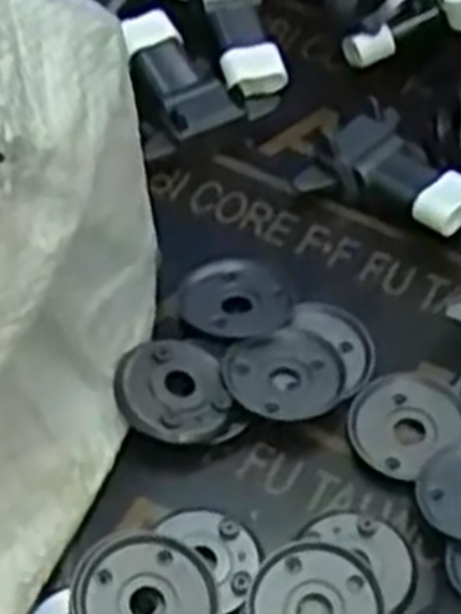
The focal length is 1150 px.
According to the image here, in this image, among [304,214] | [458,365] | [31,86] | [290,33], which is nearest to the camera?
[31,86]

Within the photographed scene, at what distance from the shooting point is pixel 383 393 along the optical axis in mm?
405

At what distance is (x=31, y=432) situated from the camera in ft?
1.28

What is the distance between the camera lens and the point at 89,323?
1.274ft

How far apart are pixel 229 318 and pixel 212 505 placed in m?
0.07

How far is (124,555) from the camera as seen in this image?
34.9cm

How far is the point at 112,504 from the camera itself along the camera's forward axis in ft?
1.25

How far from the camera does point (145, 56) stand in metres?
0.49

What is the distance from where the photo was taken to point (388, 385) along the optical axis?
1.336 feet

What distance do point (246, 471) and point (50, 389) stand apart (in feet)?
0.24

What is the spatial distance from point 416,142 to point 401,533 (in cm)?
17.5

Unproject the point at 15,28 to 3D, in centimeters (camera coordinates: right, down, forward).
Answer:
(-5.4, -6.9, 30.5)

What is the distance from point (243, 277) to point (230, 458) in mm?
75

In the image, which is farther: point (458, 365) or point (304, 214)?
point (304, 214)

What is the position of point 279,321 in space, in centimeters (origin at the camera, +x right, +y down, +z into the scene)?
(1.8, 0.6, 42.1)

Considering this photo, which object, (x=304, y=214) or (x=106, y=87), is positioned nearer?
(x=106, y=87)

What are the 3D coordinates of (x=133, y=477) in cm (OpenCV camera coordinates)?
(-3.3, 5.8, 38.8)

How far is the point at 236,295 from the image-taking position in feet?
1.41

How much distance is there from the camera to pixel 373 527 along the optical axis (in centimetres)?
37.7

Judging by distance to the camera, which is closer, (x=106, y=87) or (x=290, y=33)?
(x=106, y=87)

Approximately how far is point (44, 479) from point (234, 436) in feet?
0.22

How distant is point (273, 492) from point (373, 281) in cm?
9.9

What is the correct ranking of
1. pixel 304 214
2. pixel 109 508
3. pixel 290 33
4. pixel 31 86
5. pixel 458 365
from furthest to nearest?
pixel 290 33 > pixel 304 214 > pixel 458 365 > pixel 109 508 > pixel 31 86
